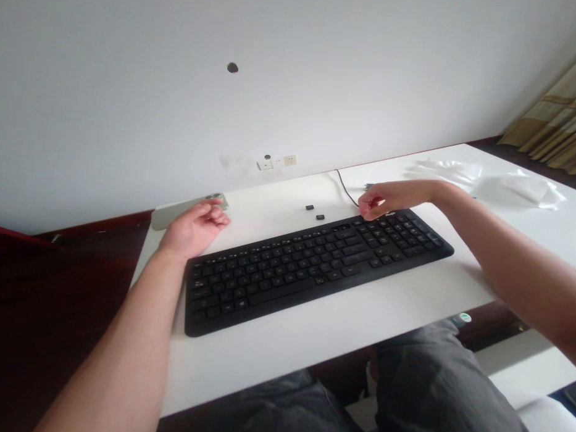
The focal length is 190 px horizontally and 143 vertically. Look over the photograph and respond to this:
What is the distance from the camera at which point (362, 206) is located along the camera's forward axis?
0.353 meters

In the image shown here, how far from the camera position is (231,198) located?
1.610 ft

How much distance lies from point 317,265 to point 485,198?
0.425 m

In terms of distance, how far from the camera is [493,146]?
1.521 metres

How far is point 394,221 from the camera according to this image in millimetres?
332

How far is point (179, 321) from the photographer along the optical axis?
0.291m

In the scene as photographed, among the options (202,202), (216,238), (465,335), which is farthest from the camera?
(465,335)

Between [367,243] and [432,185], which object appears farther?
[367,243]

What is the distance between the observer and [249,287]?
11.68 inches

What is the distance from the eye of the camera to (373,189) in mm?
322

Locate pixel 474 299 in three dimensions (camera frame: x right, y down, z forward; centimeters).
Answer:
(26.1, 15.5, 23.8)

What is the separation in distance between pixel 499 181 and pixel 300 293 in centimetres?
52.9

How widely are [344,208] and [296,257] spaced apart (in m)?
0.173

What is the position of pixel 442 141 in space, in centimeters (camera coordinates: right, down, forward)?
(124.7, -78.9, 137.5)

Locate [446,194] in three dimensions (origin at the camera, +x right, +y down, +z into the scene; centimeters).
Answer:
(21.7, -3.9, 23.6)

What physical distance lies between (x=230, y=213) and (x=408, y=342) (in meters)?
0.496

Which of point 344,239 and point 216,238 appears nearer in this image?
point 344,239

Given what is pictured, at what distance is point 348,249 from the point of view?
1.011 ft

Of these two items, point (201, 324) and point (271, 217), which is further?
point (271, 217)

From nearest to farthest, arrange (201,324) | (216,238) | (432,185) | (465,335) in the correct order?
(432,185) → (201,324) → (216,238) → (465,335)

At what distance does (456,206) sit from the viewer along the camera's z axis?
23.3cm

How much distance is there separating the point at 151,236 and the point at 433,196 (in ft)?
1.730

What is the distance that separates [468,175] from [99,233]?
243.1 centimetres
